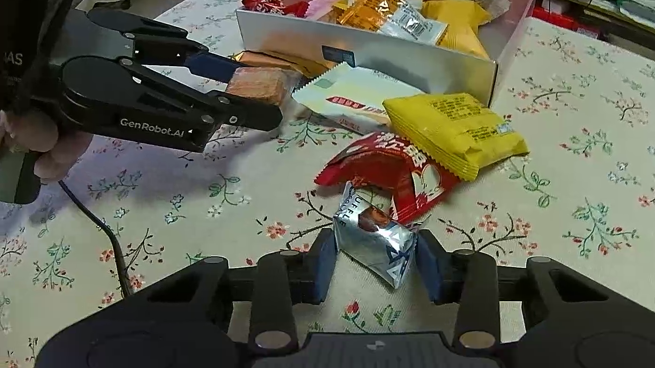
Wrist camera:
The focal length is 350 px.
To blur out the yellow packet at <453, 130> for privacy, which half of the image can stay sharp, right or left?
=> left
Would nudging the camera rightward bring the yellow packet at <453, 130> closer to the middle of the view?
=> yes
